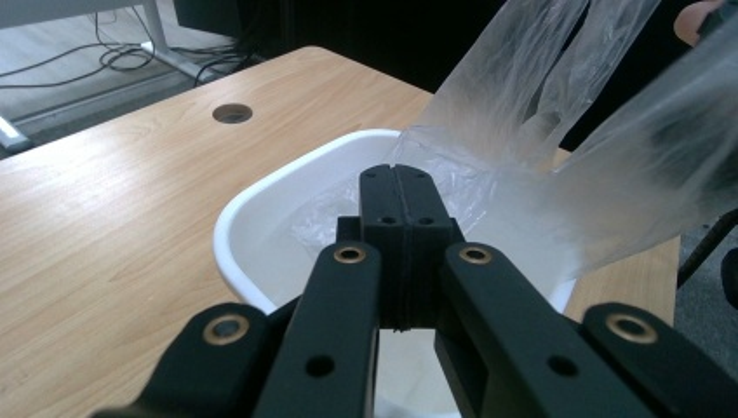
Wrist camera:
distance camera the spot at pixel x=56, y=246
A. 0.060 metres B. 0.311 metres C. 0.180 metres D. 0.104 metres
B
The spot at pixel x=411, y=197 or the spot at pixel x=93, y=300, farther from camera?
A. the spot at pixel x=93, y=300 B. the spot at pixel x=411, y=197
A
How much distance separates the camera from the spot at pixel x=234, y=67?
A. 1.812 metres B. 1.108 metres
A
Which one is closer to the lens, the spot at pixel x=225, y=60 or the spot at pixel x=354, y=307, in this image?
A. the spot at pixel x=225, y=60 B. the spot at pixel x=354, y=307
B
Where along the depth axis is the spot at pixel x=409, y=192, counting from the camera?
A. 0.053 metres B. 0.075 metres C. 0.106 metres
C
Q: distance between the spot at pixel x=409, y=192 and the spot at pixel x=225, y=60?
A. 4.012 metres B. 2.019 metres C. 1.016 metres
B
